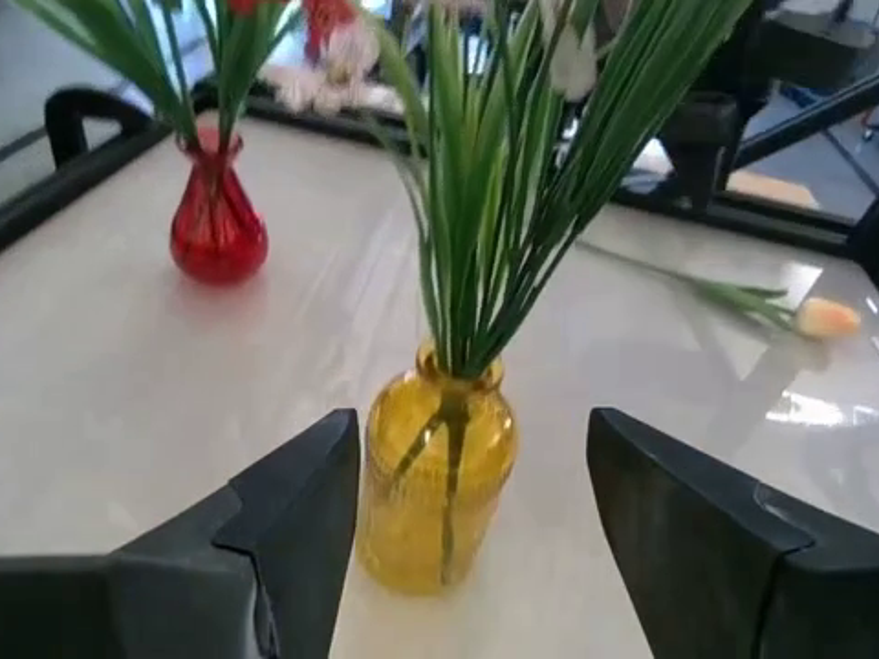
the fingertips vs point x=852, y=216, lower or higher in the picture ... lower
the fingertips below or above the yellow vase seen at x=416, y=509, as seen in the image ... above
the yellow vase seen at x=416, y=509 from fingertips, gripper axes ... left by 12 mm / down by 94 mm / forward by 106 mm
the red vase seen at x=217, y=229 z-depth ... 414 mm
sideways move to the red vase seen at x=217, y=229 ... left by 153 mm
